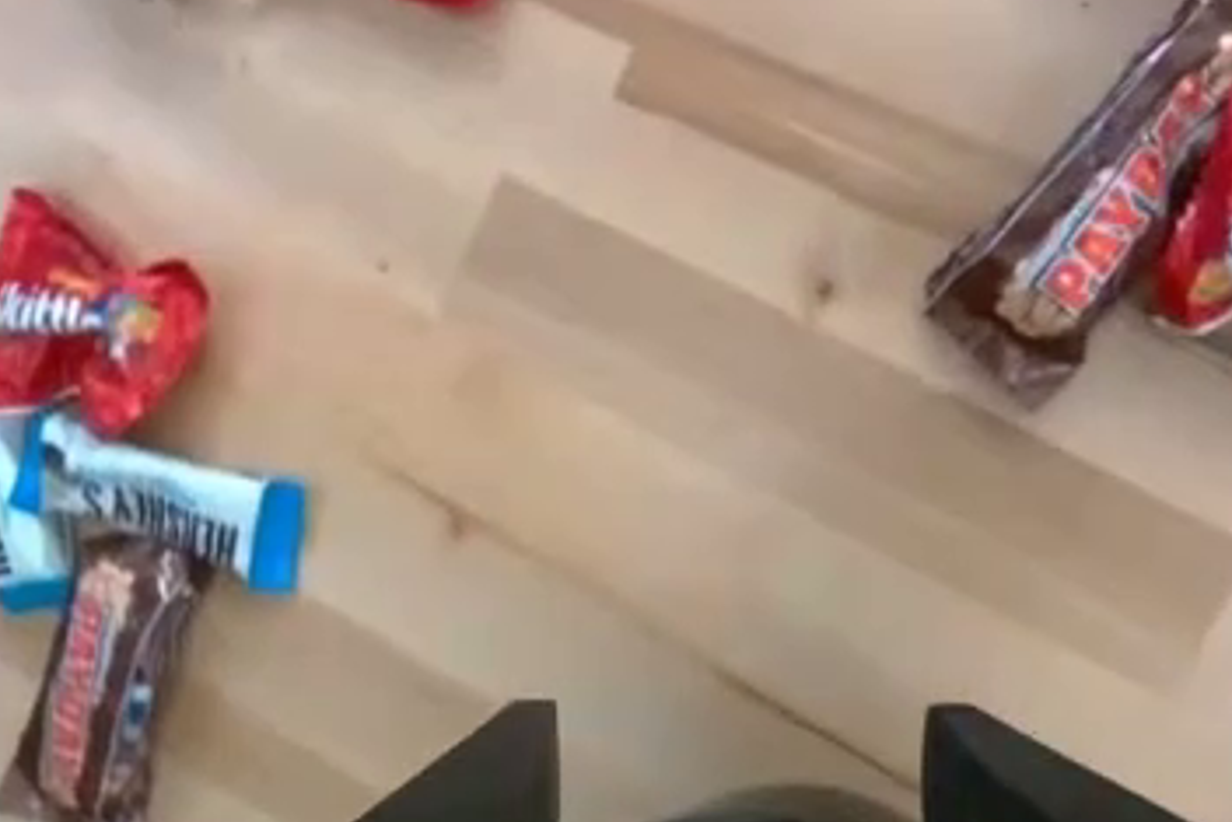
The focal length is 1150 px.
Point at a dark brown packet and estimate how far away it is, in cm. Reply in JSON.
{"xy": [82, 771], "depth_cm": 34.1}
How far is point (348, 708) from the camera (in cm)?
34.3
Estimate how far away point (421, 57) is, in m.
0.311
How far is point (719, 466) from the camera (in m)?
0.306
